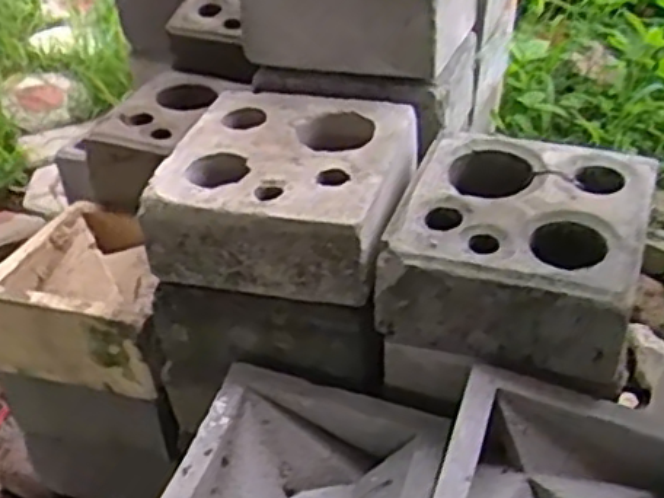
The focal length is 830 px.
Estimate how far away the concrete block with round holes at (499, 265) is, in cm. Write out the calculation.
Edges: (381, 237), (639, 278)
Physical size ~ 22.9 cm
Size in pixels = sqrt((639 - 381)**2 + (278 - 237)**2) = 261 px
Depth = focal length * physical size / size in pixels = 830 * 22.9 / 261 = 72.8 cm
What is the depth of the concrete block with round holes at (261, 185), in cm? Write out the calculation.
Edges: (140, 198), (399, 198)
Physical size ~ 23.9 cm
Size in pixels = 399 - 140 = 259 px
Depth = focal length * physical size / size in pixels = 830 * 23.9 / 259 = 76.6 cm
